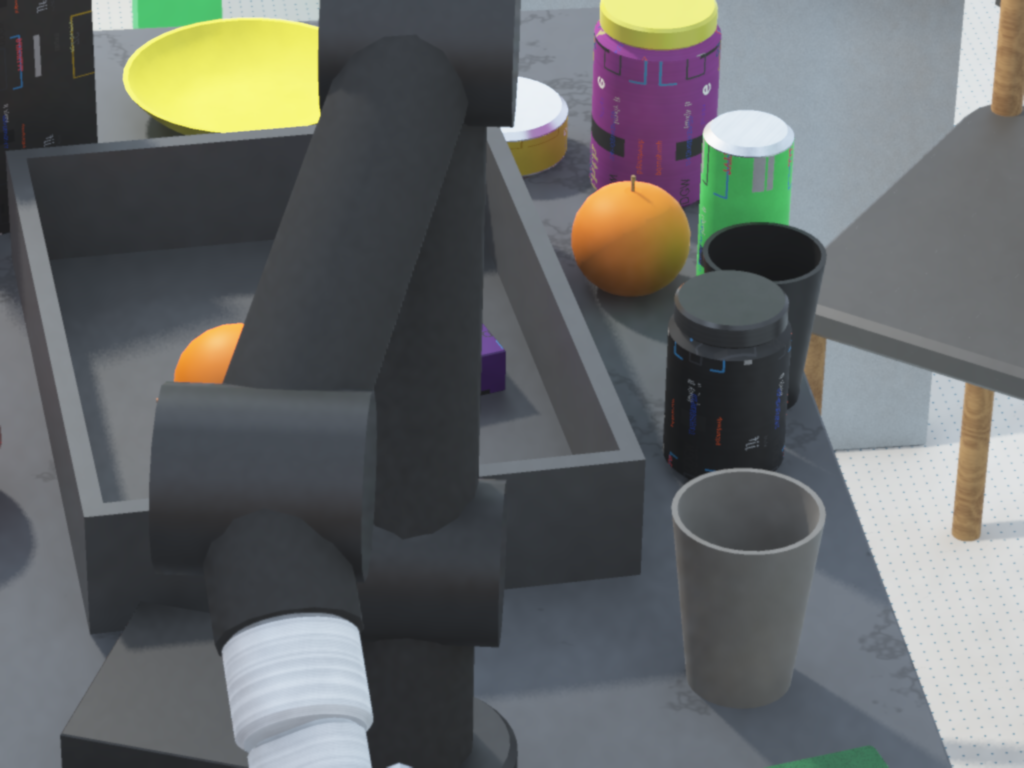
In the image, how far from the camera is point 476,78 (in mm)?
1755

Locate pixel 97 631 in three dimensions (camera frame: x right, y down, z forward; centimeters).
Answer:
(-21.9, 13.1, 208.3)

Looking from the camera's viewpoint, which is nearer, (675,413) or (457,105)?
(457,105)

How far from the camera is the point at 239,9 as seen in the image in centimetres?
467.9

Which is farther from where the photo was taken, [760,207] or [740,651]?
[760,207]

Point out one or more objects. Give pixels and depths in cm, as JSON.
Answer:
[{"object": "cup", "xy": [744, 581], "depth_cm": 198.4}]

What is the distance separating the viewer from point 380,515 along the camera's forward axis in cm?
185.5

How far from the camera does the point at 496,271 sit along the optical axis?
240.5cm

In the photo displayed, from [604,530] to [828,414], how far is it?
1761 millimetres

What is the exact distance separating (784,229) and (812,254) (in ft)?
0.078

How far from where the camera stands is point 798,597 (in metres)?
2.006

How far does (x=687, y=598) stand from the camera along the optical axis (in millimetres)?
2014

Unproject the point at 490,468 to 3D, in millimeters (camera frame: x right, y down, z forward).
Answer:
(-11, 45, 2089)

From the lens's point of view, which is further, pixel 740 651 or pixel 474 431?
pixel 740 651

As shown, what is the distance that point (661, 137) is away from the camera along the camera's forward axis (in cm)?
244.0

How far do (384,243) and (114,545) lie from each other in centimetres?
42.3

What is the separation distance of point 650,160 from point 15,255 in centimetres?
39.8

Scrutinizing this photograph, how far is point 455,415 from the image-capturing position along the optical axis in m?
1.838
